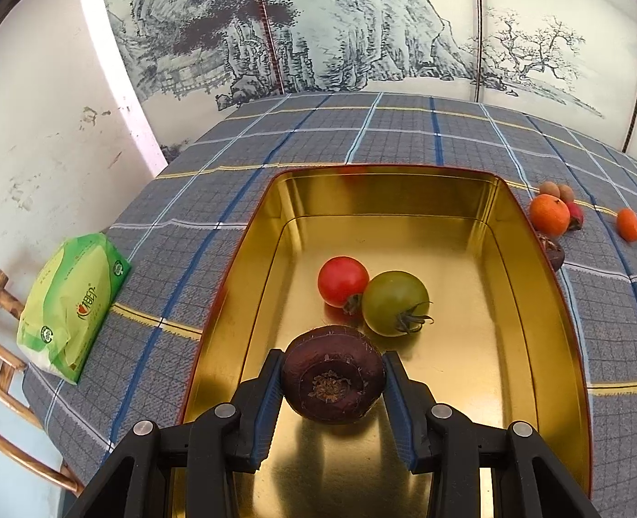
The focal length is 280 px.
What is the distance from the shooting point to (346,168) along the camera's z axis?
200 mm

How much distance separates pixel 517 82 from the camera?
452 mm

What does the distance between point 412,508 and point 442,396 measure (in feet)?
0.212

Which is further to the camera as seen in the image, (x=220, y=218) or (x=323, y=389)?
(x=220, y=218)

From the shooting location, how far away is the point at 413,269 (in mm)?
189

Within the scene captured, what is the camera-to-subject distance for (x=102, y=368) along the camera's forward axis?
0.170 meters

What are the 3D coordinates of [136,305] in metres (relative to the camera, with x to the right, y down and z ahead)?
(-0.163, 0.037, 0.210)

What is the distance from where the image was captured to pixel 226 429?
0.210ft

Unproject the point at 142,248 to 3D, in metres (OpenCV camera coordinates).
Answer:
(-0.192, -0.016, 0.264)

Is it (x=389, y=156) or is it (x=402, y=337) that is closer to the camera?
(x=402, y=337)

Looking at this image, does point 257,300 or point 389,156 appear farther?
point 389,156

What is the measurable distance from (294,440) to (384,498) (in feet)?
0.189

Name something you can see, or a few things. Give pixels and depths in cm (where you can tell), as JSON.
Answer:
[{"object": "red tomato", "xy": [342, 281], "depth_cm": 16.0}, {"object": "gold tin tray", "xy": [528, 295], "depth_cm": 13.7}, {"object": "dark purple round fruit", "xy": [333, 381], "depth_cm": 9.3}, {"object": "green tomato", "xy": [395, 302], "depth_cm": 13.8}, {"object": "green packet", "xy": [71, 304]}, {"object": "small orange fruit", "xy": [628, 224]}]

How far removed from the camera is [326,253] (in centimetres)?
21.1

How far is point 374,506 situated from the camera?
3.77 inches

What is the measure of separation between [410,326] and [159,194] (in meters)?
0.365

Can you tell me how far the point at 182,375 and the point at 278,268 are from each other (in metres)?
0.104

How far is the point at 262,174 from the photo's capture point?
0.315m
